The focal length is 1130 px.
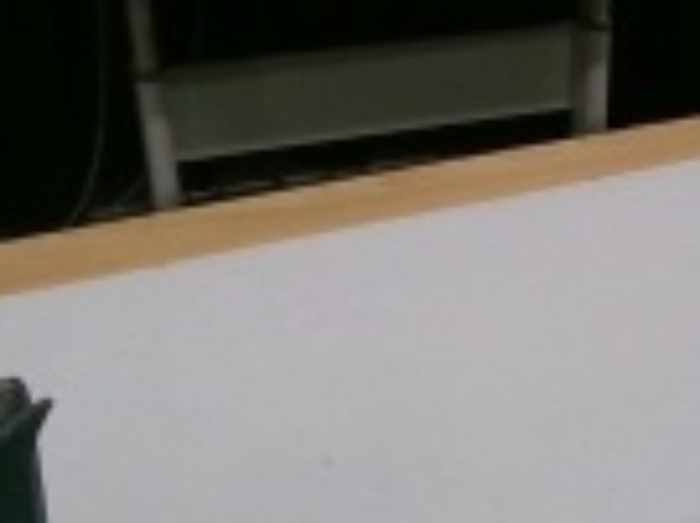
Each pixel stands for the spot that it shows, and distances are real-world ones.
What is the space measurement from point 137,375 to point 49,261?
13.5cm

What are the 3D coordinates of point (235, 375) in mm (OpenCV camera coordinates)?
(-37, 39, 385)

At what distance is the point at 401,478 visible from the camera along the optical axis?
327 millimetres

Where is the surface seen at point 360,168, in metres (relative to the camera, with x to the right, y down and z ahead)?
(0.022, -0.148, 1.865)

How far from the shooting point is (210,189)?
1.812 m

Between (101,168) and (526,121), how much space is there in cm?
70.0

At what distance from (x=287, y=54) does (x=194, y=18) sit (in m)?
0.148

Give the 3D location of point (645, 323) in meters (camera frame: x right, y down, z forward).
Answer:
(0.107, 0.022, 0.398)

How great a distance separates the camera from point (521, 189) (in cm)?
53.4

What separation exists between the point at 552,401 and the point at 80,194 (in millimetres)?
1575

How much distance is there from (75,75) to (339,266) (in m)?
1.404

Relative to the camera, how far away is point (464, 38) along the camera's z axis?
71.58 inches

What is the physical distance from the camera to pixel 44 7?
5.654 feet

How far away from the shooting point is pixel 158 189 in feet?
5.695

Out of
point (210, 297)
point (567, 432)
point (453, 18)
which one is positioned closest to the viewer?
point (567, 432)

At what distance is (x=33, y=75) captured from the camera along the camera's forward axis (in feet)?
5.778

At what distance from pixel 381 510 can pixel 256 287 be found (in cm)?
14.8

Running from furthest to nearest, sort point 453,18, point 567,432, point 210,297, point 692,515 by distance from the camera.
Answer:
point 453,18, point 210,297, point 567,432, point 692,515

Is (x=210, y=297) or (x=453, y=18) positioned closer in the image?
(x=210, y=297)

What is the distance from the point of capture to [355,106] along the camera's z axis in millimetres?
1819

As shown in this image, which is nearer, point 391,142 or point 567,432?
point 567,432

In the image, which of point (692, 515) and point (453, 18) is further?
point (453, 18)

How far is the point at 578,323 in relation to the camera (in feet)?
1.317
